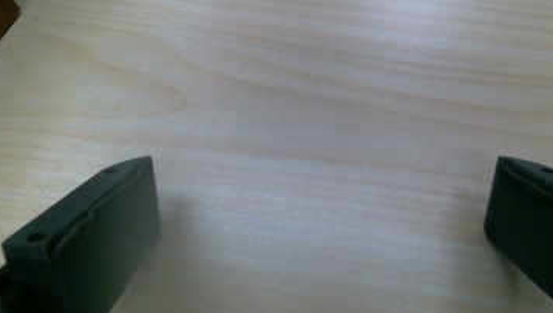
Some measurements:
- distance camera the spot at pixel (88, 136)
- 11.3cm.
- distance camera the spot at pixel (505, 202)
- 7.6cm.
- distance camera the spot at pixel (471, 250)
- 9.4cm.
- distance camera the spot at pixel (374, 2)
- 13.7cm.
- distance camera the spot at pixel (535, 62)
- 12.0cm.
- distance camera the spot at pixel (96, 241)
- 6.4cm.
